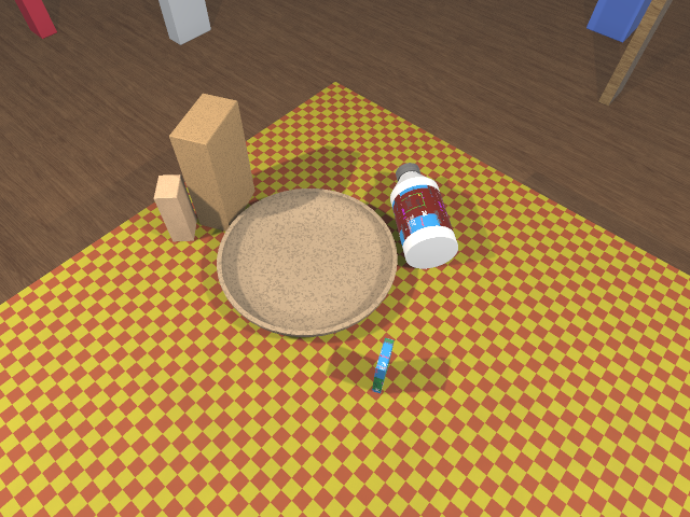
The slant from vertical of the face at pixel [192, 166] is 0°.
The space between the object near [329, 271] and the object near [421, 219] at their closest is 0.7 centimeters.
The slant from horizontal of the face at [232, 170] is 90°.
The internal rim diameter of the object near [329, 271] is 18.9 centimeters.
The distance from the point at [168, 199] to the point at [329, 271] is 19.0 centimeters.
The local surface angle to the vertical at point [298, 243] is 90°.
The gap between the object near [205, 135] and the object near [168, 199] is 0.5 centimeters.
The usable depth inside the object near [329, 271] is 2.2 centimeters.
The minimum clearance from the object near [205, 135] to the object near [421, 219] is 17.3 centimeters.
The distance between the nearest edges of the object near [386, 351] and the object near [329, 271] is 4.1 centimeters.
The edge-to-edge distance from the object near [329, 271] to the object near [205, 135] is 0.7 centimeters.
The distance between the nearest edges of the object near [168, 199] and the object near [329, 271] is 4.3 centimeters.
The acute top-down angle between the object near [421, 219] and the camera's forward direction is 9°.
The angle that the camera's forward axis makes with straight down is 35°.
